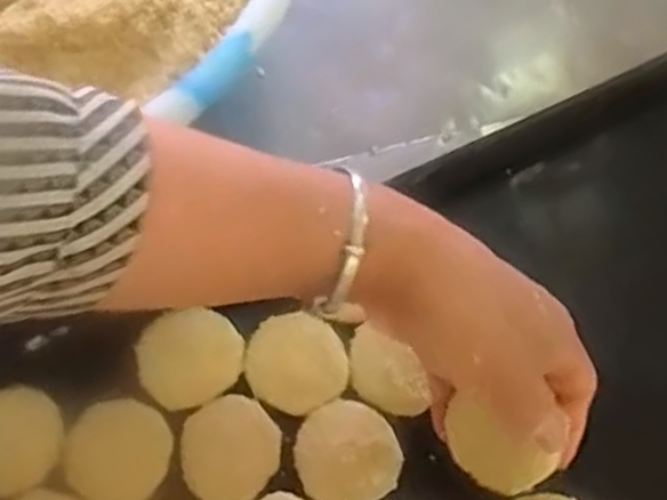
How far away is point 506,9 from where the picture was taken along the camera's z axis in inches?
24.42

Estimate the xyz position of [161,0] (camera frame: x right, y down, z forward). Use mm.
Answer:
(-101, -146, 484)

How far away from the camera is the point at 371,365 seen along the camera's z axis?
1.610 feet

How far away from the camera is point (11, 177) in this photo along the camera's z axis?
0.28 metres

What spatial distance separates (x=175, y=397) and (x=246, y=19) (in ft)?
0.70

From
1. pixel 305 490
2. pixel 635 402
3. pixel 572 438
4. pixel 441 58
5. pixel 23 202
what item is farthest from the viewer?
pixel 441 58

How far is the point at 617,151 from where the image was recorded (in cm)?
57.6

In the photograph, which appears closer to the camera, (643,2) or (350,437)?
(350,437)

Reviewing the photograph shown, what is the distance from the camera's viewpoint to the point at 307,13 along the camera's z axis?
0.59 m

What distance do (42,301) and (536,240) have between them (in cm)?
35.1

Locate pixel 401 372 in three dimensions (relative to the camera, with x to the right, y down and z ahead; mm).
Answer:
(38, 69, 485)

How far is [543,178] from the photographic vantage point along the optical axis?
568 millimetres

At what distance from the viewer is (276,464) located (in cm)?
47.0

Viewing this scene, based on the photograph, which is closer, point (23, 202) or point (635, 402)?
point (23, 202)

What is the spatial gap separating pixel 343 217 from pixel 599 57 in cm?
35.8

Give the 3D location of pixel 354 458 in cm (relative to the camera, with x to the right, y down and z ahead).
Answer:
(1.1, 11.2, 46.1)

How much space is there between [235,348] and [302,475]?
0.08 metres

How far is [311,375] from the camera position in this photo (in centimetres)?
48.6

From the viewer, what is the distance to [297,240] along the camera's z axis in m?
0.33

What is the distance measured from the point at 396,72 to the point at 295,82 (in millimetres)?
73

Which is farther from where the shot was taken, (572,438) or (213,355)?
(213,355)

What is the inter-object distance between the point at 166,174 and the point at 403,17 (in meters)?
0.35

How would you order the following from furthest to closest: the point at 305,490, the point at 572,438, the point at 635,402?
1. the point at 635,402
2. the point at 305,490
3. the point at 572,438
